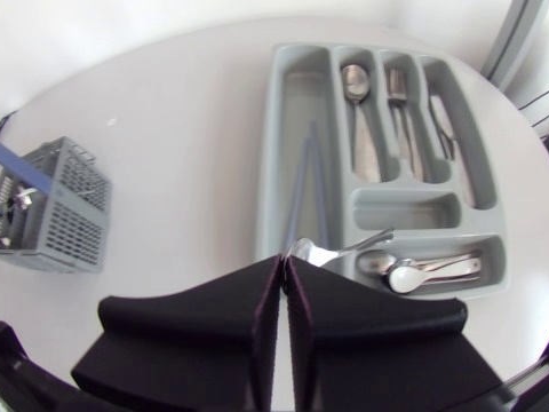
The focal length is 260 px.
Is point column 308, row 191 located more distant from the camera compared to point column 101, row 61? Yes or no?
No
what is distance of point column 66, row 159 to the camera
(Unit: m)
0.250 m
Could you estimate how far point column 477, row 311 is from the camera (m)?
0.217 m
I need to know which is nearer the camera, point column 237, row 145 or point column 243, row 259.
Point column 243, row 259
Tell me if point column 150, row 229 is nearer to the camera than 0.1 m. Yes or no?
No
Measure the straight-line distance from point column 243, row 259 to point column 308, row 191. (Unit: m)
0.107 m
